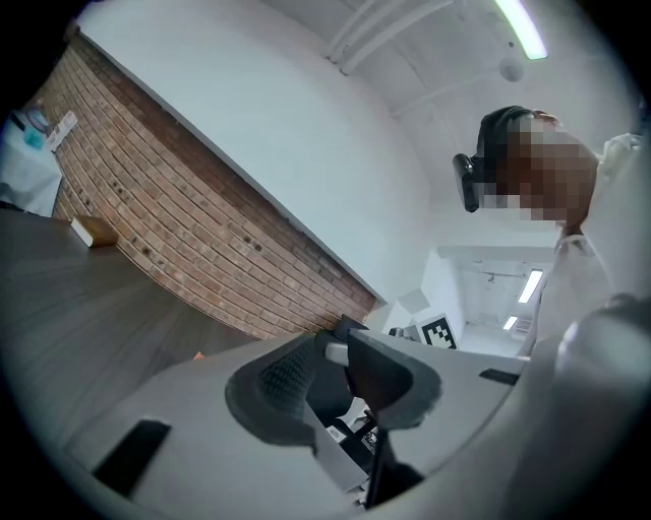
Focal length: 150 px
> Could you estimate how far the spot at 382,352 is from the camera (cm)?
approximately 7.4 cm
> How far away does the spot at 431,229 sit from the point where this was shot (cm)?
approximately 146.4 cm
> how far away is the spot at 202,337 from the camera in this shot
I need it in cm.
approximately 45.4 cm
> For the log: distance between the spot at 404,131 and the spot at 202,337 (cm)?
approximately 236.5 cm
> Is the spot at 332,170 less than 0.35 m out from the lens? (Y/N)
N
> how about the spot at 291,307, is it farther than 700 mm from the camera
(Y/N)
Y
